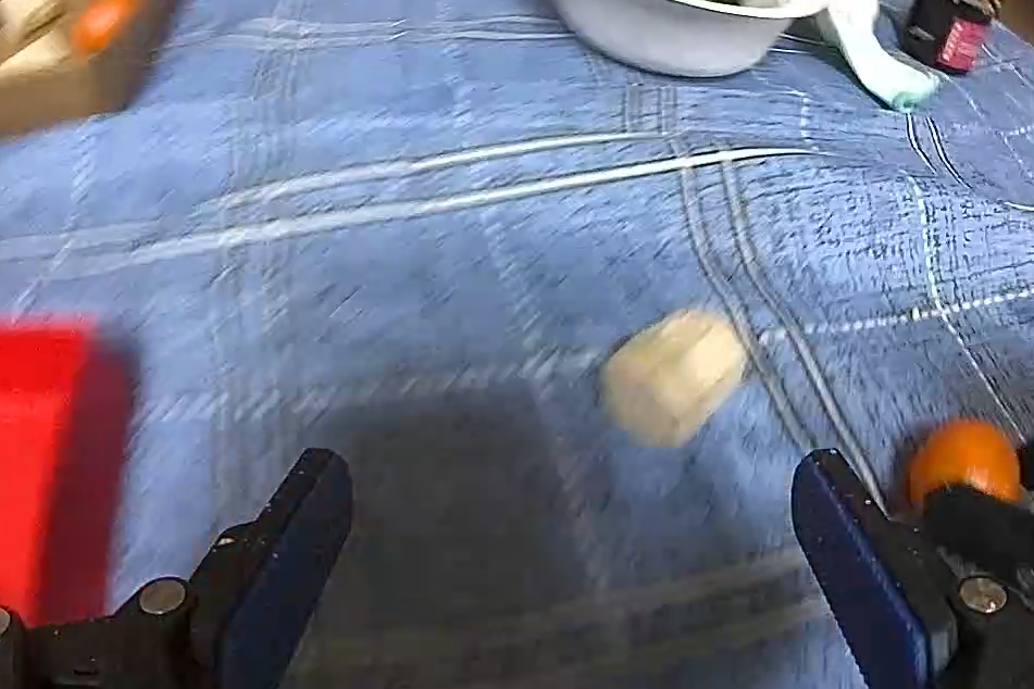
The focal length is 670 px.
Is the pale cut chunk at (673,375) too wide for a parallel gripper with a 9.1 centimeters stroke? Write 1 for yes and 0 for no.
0
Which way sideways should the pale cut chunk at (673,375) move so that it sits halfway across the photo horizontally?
left
